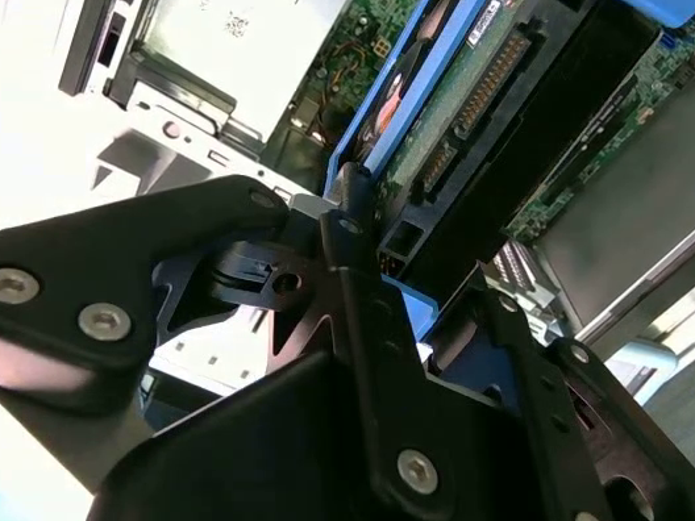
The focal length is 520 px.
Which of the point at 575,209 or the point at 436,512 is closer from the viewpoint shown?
the point at 436,512

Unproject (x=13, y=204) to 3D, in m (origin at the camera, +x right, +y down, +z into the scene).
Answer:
(-0.312, -0.053, 0.489)

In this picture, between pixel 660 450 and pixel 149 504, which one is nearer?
pixel 149 504

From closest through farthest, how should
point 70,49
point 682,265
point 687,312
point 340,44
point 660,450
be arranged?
point 660,450
point 70,49
point 682,265
point 340,44
point 687,312

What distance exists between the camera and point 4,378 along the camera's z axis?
65mm

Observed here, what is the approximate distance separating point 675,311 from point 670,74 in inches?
10.19

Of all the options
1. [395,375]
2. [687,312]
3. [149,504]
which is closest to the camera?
[149,504]

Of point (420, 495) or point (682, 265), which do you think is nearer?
point (420, 495)

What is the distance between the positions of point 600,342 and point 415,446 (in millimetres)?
304

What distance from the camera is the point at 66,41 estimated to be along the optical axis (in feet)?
0.798

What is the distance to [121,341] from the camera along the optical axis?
68mm

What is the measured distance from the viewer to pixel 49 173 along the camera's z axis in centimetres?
47.1

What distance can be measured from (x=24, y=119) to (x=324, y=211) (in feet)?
1.396

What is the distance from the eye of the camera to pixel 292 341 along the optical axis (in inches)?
4.27

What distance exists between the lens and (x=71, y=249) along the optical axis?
7.7 centimetres

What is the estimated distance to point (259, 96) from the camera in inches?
10.58

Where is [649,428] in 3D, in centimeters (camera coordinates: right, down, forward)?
(6.2, 3.5, 10.5)

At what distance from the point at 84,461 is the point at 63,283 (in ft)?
0.078

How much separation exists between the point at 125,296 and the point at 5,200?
19.98 inches

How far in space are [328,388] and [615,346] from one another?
1.004 feet

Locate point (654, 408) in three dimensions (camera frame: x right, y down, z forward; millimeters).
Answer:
(1105, 533, 1838)

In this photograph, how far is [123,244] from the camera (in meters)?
0.083

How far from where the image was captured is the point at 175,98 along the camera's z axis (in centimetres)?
25.8
